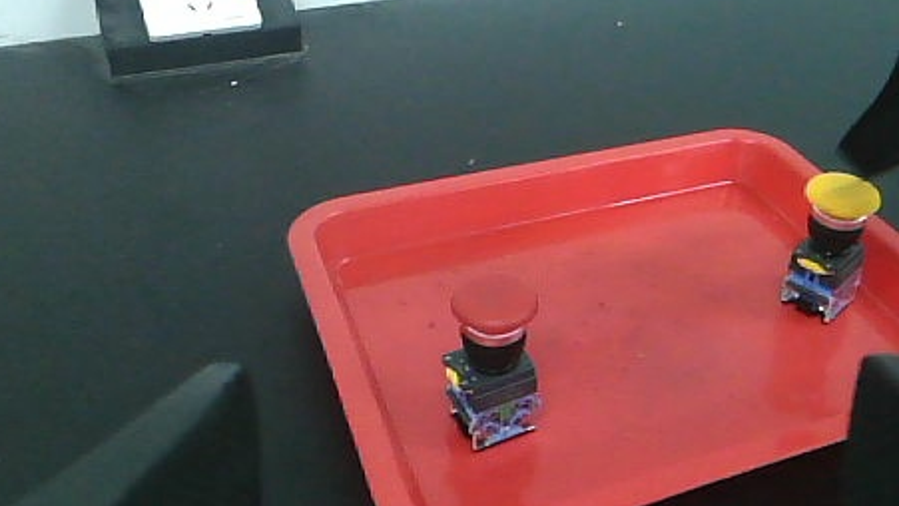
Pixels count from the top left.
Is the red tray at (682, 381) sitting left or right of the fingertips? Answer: Right.
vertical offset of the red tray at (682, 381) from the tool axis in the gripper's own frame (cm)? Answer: Down: 20.8cm.
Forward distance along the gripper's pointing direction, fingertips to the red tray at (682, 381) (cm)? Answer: Roughly 32.4cm.
